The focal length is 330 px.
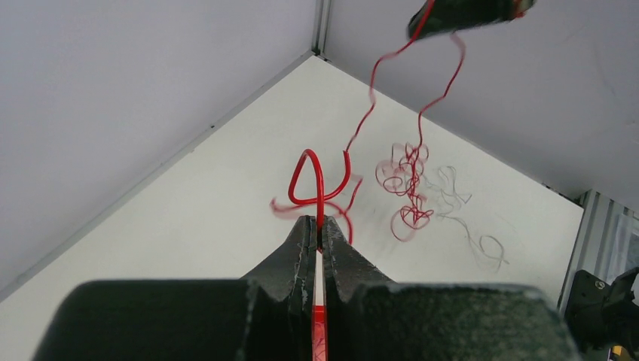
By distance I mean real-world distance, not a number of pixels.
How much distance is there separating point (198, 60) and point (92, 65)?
0.179 m

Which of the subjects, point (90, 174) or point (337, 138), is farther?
point (337, 138)

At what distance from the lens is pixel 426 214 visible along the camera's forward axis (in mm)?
622

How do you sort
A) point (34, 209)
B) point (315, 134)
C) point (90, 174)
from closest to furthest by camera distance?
point (34, 209), point (90, 174), point (315, 134)

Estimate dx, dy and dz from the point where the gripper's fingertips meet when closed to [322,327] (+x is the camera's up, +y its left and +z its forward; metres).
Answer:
(-0.034, -0.001, -0.030)

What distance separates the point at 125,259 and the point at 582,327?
0.743 m

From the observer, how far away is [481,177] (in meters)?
0.682

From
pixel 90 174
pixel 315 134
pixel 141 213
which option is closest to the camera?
pixel 90 174

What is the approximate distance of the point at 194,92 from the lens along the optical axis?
599mm

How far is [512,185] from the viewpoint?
68.0cm

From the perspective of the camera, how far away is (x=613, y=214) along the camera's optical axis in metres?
0.670

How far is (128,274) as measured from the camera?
0.507 meters

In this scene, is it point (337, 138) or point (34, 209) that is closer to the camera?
point (34, 209)

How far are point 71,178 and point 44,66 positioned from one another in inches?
6.90

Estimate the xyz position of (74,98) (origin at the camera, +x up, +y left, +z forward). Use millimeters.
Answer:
(111, 325, 420)

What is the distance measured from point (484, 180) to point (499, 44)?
0.266 meters

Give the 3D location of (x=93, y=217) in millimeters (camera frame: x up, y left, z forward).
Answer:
(-59, 395, 554)

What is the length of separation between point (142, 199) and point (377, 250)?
16.83 inches

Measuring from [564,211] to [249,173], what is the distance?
639 millimetres

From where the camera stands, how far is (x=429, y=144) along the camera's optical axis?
0.714 meters

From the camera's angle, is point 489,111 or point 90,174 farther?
point 489,111

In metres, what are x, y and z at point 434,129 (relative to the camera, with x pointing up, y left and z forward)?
(0.122, -0.250, 0.740)

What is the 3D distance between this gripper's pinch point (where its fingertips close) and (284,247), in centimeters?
4.9

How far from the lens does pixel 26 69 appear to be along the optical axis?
0.358 meters

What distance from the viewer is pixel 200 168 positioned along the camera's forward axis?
0.623m

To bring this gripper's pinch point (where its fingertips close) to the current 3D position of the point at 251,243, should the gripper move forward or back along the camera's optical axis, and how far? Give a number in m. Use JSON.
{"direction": "forward", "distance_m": 0.406}

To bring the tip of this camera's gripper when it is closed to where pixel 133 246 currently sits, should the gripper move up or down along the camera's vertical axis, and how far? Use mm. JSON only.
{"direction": "down", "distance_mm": 85}
